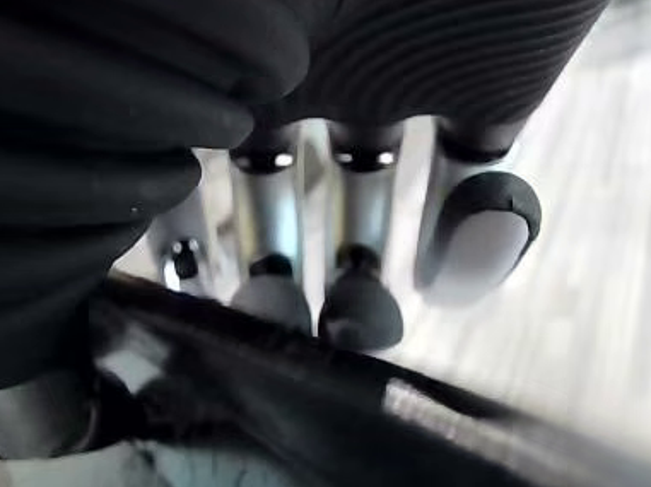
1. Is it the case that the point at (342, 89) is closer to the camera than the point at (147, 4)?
no
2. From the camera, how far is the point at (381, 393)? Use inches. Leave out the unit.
2.7
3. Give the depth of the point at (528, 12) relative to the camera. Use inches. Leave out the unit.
2.7
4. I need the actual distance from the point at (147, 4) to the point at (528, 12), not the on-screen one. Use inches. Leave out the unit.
1.8
